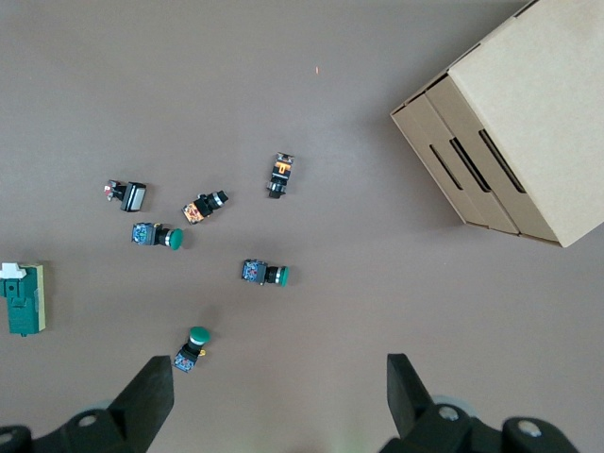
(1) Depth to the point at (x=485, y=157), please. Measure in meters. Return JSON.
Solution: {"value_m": 0.434}
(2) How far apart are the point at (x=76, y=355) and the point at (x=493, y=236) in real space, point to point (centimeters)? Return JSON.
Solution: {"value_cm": 80.1}
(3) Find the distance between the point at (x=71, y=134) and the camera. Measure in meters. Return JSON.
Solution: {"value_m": 0.627}
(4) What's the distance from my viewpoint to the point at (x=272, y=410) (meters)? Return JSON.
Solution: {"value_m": 0.696}
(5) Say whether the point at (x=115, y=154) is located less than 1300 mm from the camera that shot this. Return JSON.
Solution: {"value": true}
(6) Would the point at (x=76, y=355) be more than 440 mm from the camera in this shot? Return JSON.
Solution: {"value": true}
